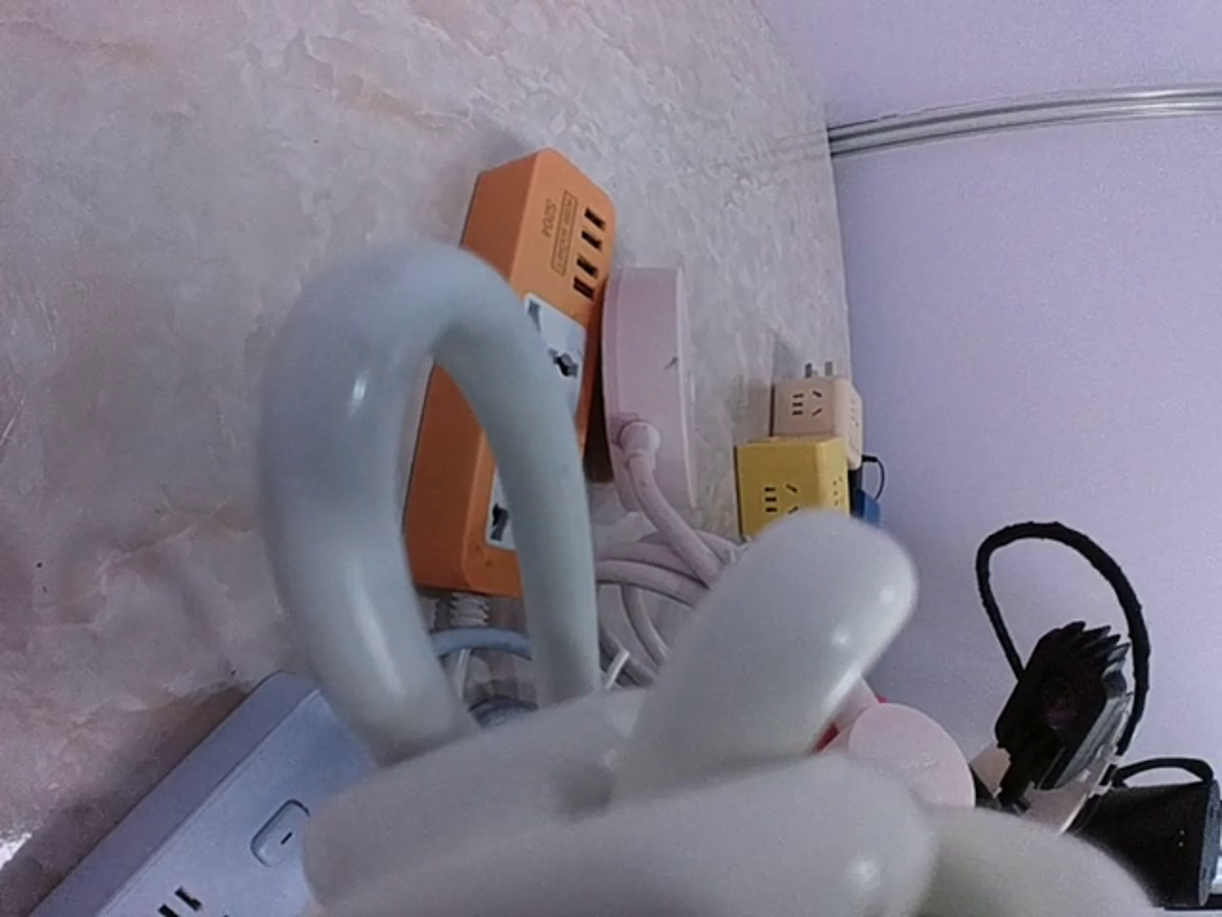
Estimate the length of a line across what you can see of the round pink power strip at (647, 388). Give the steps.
Real size ≈ 3.2 cm
Edge pixels: (604, 389), (692, 388)
Size in the image = √((692 − 604)² + (389 − 388)²) = 88 px
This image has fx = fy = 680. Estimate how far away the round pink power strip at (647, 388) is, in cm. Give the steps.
Depth = focal length × real size ÷ size in the image = 680 × 3.2 ÷ 88 = 24.7 cm
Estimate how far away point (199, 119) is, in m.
0.146
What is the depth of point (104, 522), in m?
0.129
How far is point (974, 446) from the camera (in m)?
0.687
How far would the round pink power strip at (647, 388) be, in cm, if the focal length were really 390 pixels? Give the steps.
Depth = focal length × real size ÷ size in the image = 390 × 3.2 ÷ 88 = 14.2 cm
